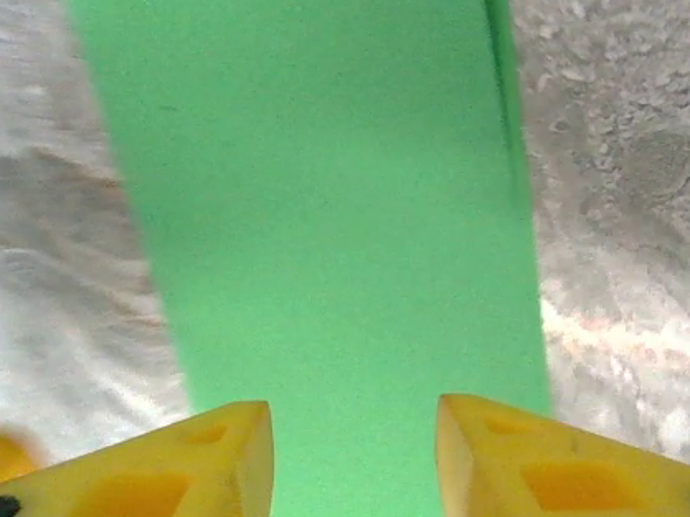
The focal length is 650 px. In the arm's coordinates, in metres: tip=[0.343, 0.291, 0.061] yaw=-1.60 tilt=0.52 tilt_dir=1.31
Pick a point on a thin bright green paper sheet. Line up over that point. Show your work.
Thin bright green paper sheet: pixel (291, 14)
Going straight down, the gripper lands at: (464, 293)
Gap right in the picture ~ -0.037 m
Gap up in the picture ~ 0.055 m
Picture right, in the arm's axes = (cos(yaw), sin(yaw)) = (cos(-1.60), sin(-1.60)) = (-0.029, -1.000)
Picture up, in the arm's axes = (-sin(yaw), cos(yaw)) = (1.000, -0.029)
Move = gap right * picture right + gap up * picture up = -0.037 * (-0.029, -1.000) + 0.055 * (1.000, -0.029) = (0.056, 0.035) m
Target = tip + move = (0.343, 0.291) + (0.056, 0.035) = (0.399, 0.326) m
Distance to move = sqrt(0.056**2 + 0.035**2) = 0.066 m
Lined up before the move (within 0.02 m)? 0.066 >= 0.02, so no
